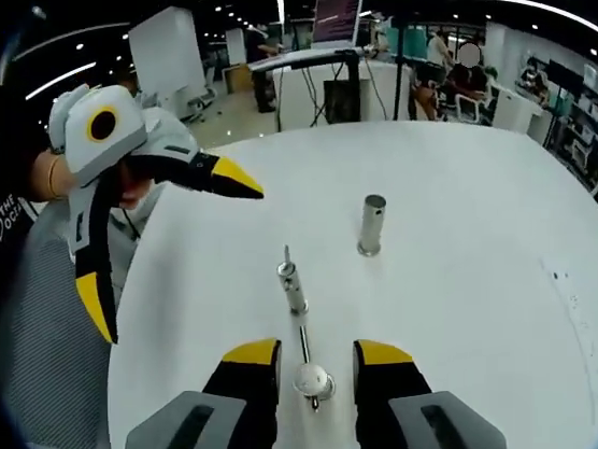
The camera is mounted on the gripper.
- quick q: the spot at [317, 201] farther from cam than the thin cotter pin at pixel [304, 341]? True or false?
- true
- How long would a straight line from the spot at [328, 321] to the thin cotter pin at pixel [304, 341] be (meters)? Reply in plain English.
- The 3D distance between the spot at [328, 321] and the thin cotter pin at pixel [304, 341] comes to 0.028 meters.
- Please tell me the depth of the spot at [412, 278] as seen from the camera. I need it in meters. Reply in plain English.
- The spot at [412, 278] lies at roughly 0.201 meters from the camera.
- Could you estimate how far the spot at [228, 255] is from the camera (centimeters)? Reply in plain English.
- From where the picture was taken, the spot at [228, 255] is about 25.4 centimeters away.
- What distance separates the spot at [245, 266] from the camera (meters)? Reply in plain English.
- The spot at [245, 266] is at a depth of 0.240 meters.
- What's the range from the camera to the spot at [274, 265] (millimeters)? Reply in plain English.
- Looking through the camera, the spot at [274, 265] is about 236 millimeters away.
